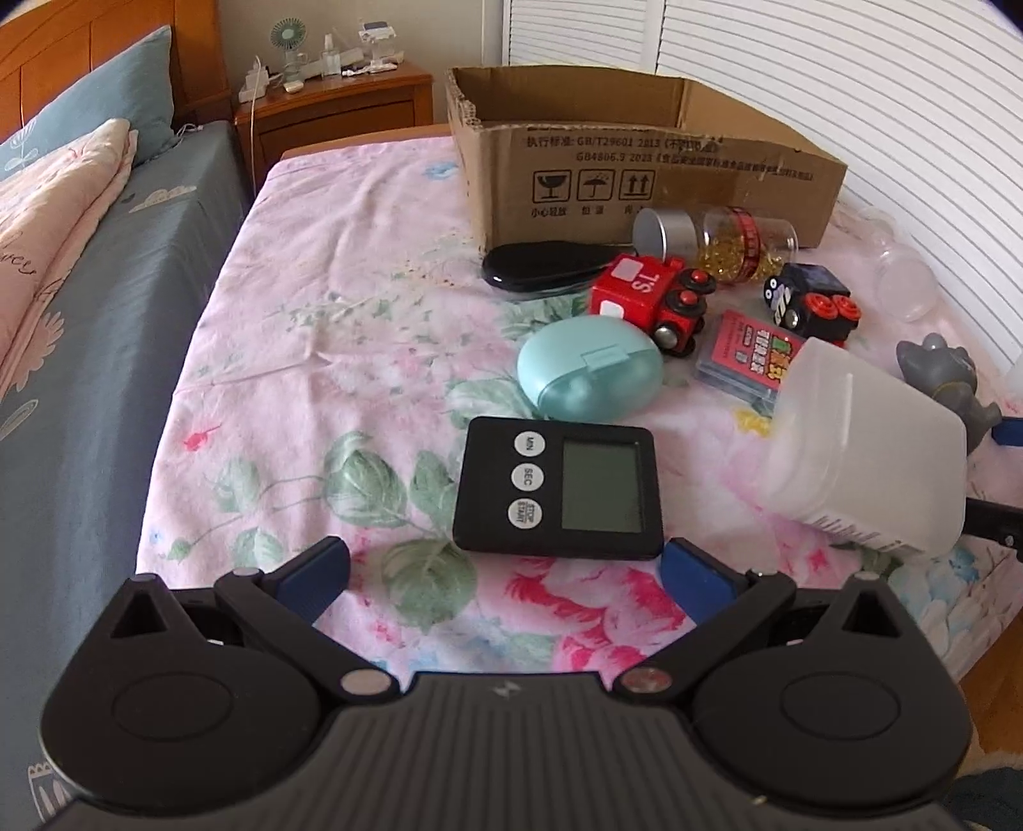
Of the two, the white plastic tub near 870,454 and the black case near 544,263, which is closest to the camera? The white plastic tub.
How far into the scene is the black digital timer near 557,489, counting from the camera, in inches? 6.2 in.
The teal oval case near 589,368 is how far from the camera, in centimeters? 17.4 cm.
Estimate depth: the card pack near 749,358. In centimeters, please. 19.5 cm.
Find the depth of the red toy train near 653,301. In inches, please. 7.5 in.
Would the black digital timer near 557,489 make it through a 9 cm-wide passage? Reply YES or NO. YES.
